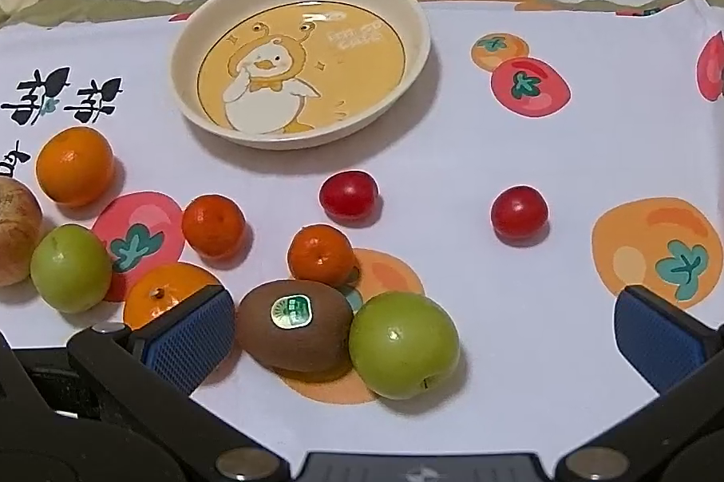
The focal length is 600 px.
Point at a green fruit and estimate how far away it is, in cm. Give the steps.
Location: (404, 345)
Edge pixels: (371, 299), (432, 386)
Size in pixels = sqrt((432 - 371)^2 + (386 - 299)^2) = 106 px
Actual size ≈ 5.2 cm
Distance from the camera = focal length * actual size / size in pixels = 600 * 5.2 / 106 = 29.4 cm
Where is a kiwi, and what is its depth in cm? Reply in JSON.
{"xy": [293, 323], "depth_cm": 28.3}
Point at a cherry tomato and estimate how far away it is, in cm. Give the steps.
Location: (520, 211)
Edge pixels: (491, 213), (547, 213)
Size in pixels = 547 - 491 = 56 px
Actual size ≈ 3.3 cm
Distance from the camera = focal length * actual size / size in pixels = 600 * 3.3 / 56 = 35.4 cm
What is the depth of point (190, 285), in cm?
28.8
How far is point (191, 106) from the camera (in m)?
0.402
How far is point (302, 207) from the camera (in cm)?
37.4
